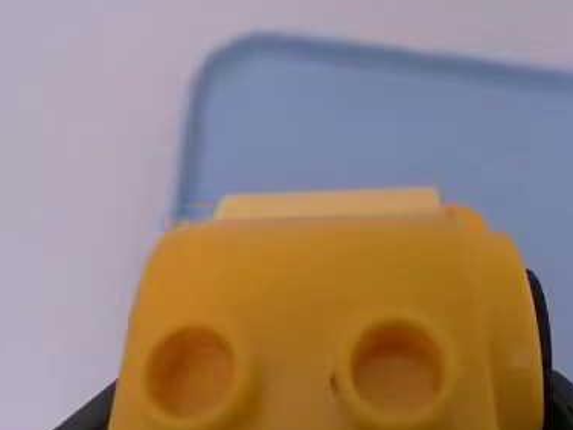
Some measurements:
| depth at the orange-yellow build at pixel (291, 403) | 6.6 centimetres |
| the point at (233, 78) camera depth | 25.4 centimetres |
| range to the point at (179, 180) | 23.8 centimetres |
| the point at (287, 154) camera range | 24.4 centimetres |
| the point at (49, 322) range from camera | 21.8 centimetres |
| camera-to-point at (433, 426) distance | 6.3 centimetres |
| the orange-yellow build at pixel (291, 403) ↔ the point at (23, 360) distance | 17.5 centimetres |
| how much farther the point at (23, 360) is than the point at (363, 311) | 14.5 centimetres |
